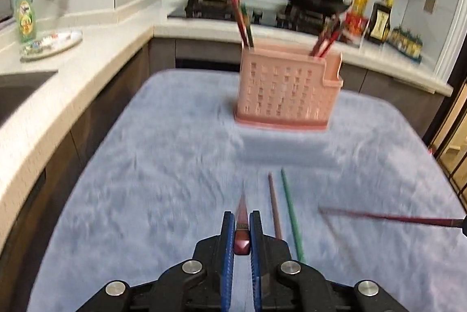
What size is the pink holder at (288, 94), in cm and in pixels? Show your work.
Physical span ≈ 15.6 cm
Edges: (284, 128), (294, 45)
Span in the image = √((294 - 284)² + (128 - 45)²) = 84 px
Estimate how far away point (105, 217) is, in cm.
27.8
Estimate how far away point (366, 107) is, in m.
0.590
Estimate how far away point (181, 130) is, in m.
0.426
